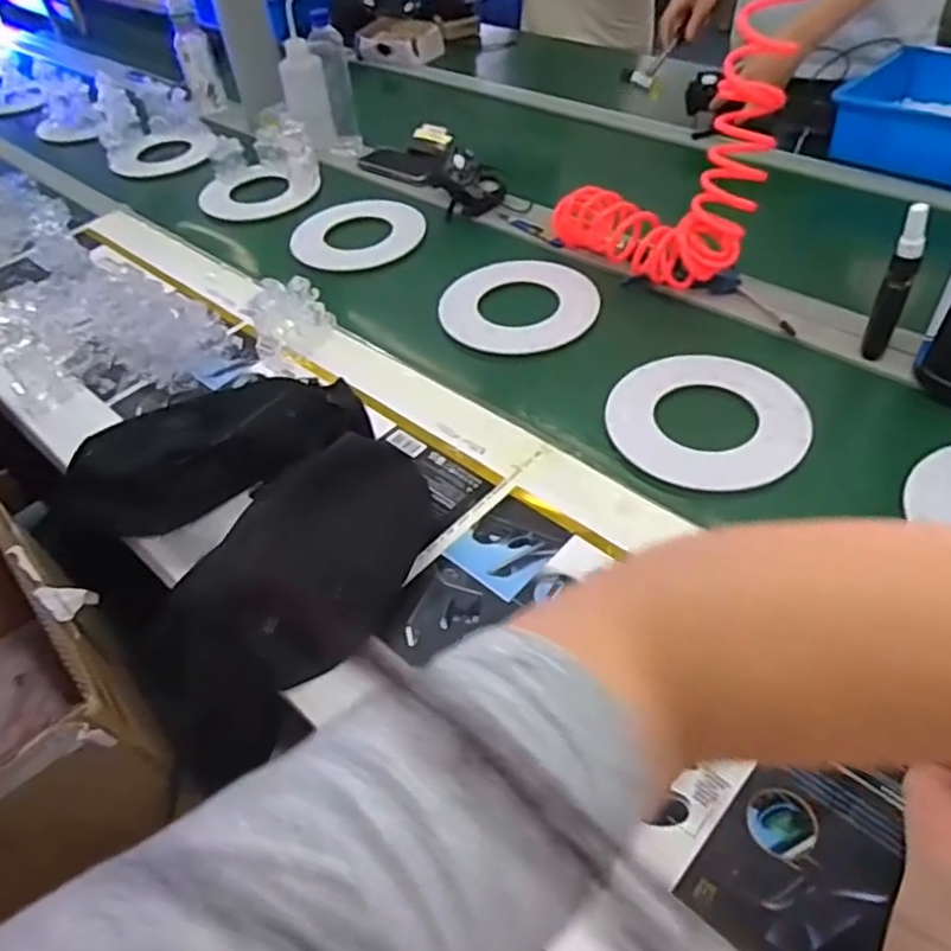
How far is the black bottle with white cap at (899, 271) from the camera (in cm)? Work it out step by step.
Edges: (925, 204), (868, 361)
Real size: about 16.9 cm
Apparent size = sqrt((925 - 868)^2 + (361 - 204)^2) = 167 px
Focal length: about 720 px
Depth = focal length * real size / apparent size = 720 * 16.9 / 167 = 72.9 cm
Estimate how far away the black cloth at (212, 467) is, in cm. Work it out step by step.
Edges: (61, 512), (349, 385)
Real size: about 32.3 cm
Apparent size = sqrt((349 - 61)^2 + (512 - 385)^2) = 315 px
Depth = focal length * real size / apparent size = 720 * 32.3 / 315 = 73.8 cm
